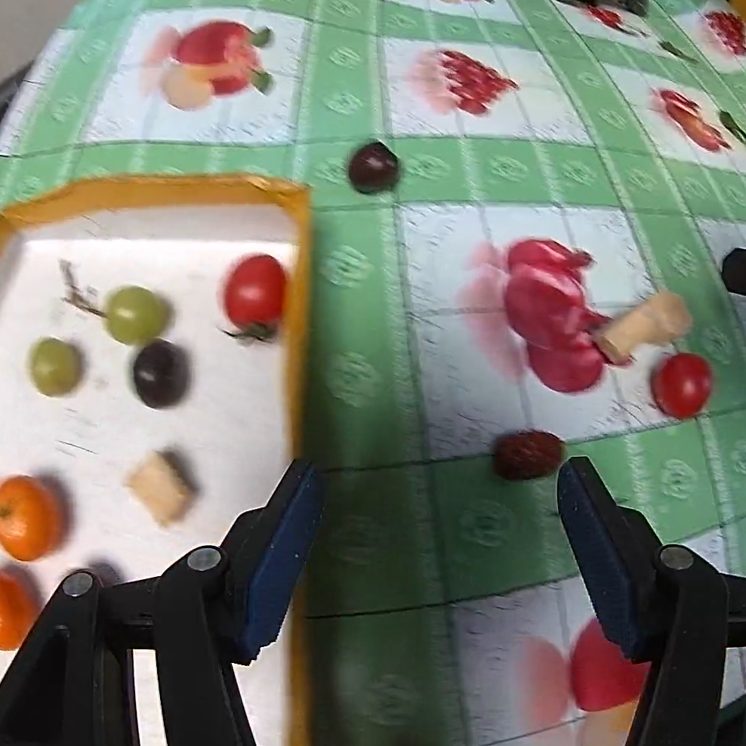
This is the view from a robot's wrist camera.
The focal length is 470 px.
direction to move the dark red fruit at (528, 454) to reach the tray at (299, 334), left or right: left
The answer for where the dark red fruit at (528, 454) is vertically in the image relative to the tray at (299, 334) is down.
